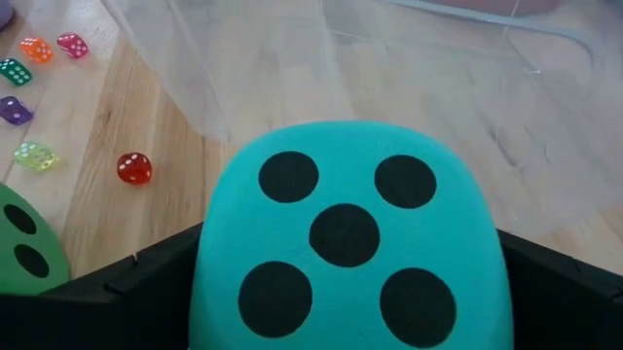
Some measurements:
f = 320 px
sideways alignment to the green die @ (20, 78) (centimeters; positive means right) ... -22.8
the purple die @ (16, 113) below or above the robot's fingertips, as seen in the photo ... above
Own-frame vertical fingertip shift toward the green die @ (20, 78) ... up
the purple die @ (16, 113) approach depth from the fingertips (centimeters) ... 11.5
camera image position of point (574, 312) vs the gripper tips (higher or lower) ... lower
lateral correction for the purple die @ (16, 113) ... left
